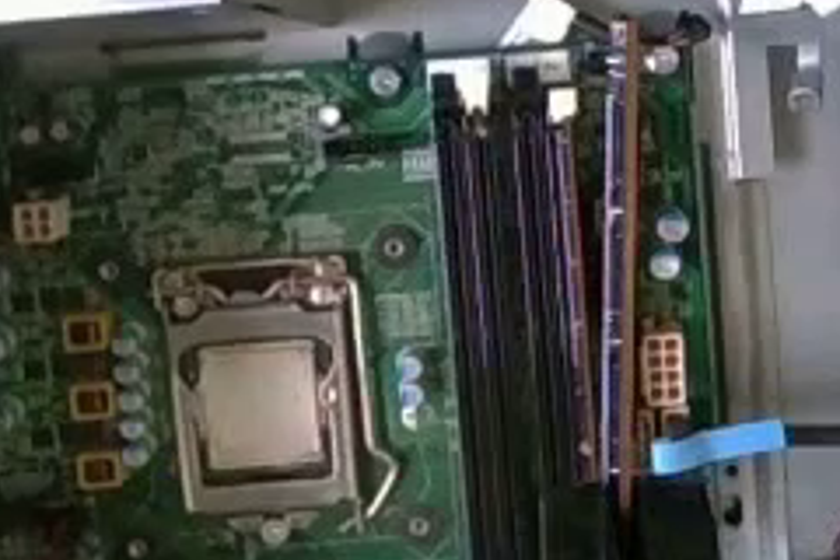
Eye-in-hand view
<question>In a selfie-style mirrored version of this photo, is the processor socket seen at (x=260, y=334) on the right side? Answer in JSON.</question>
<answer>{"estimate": "yes"}</answer>
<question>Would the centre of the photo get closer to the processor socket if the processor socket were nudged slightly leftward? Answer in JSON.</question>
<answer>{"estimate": "no"}</answer>
